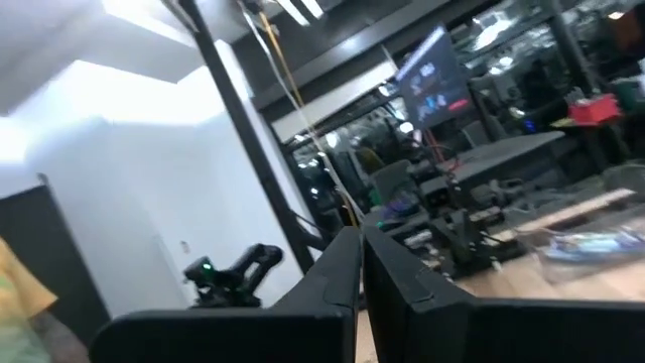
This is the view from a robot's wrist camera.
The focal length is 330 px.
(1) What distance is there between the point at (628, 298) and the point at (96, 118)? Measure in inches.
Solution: 130.0 inches.
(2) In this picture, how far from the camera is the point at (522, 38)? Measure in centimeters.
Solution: 323.5 centimeters.
